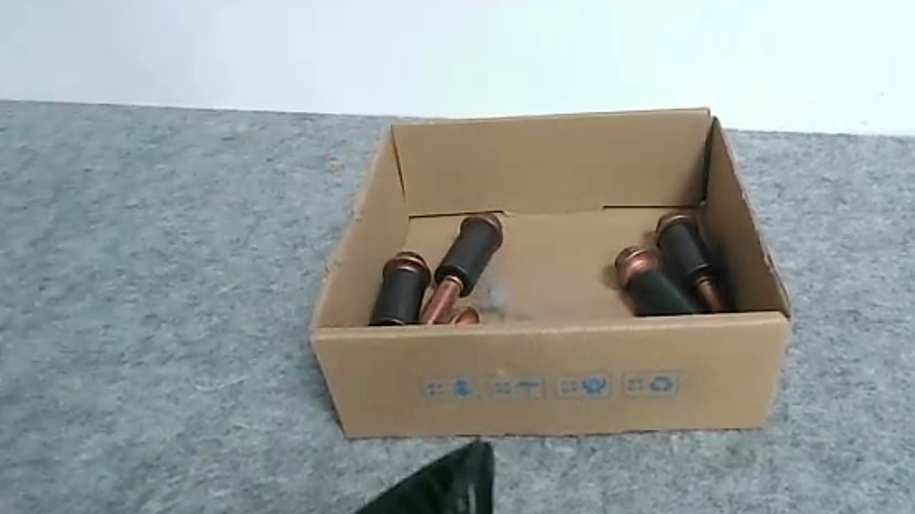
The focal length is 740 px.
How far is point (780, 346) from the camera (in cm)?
23.8
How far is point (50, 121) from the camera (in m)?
0.49
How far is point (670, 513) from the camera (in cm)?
24.0
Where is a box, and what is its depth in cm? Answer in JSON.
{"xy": [581, 186], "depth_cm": 36.5}
